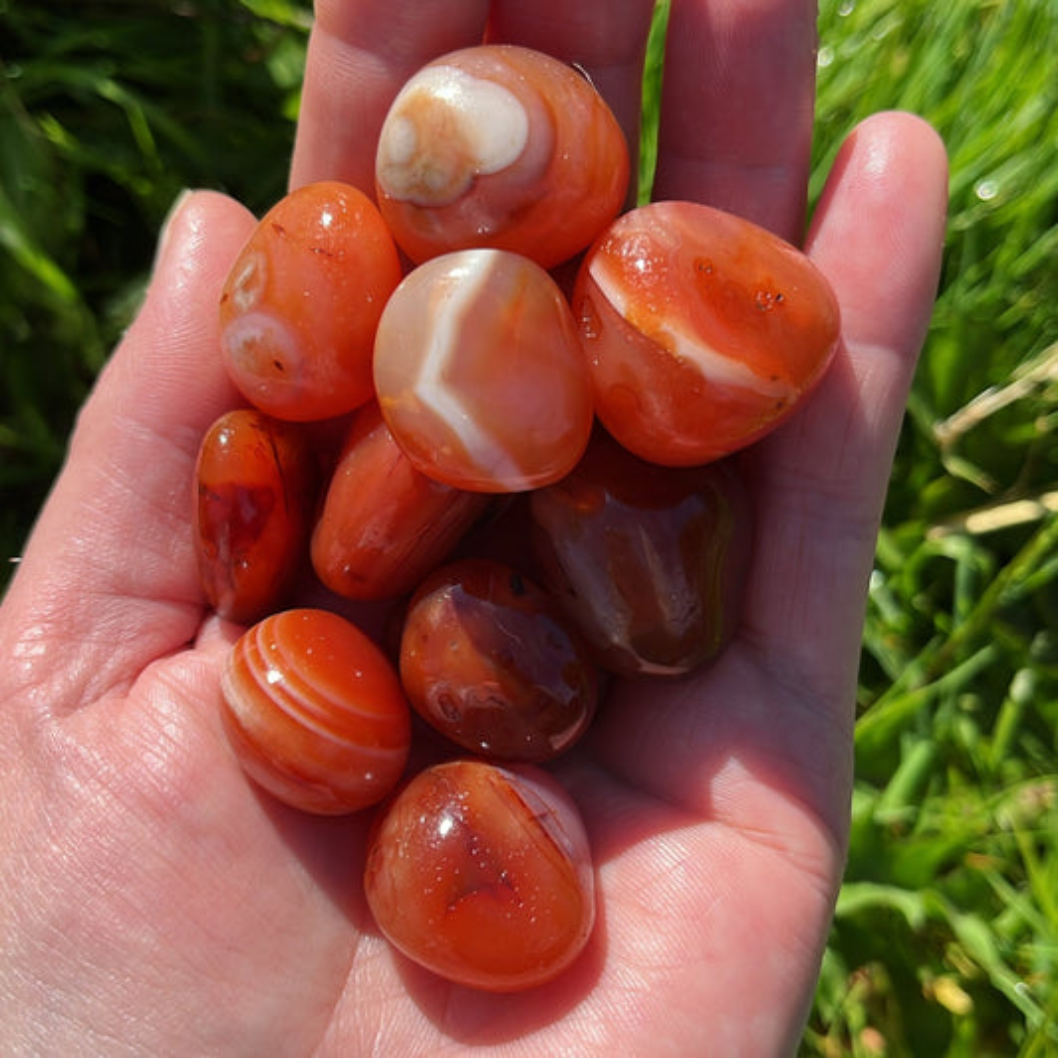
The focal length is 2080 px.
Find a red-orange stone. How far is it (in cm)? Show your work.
Position in the image: (699, 330)
Edge pixels: (600, 239), (789, 413)
Span in pixels = sqrt((789 - 600)^2 + (413 - 239)^2) = 257 px
Real span ≈ 2.7 cm
Distance = focal length * real span / span in pixels = 2080 * 2.7 / 257 = 21.9 cm
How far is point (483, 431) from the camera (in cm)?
21.6
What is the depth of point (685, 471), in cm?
22.7
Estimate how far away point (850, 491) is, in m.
0.230
